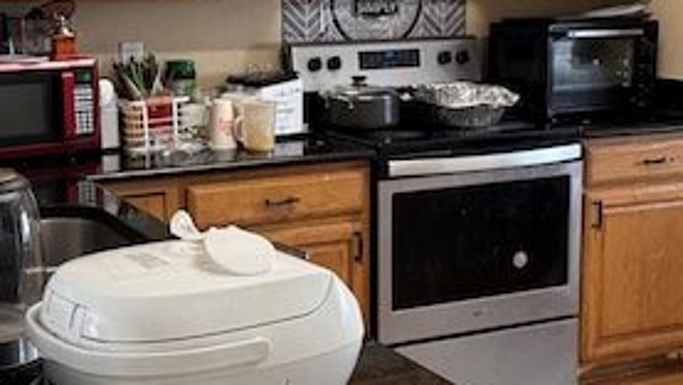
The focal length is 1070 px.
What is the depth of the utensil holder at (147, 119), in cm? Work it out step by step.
Edge pixels: (119, 123), (183, 123)
Real span ≈ 19.5 cm
Span in pixels = 183 - 119 = 64 px
Depth = focal length · real span / span in pixels = 1070 · 19.5 / 64 = 326.0 cm
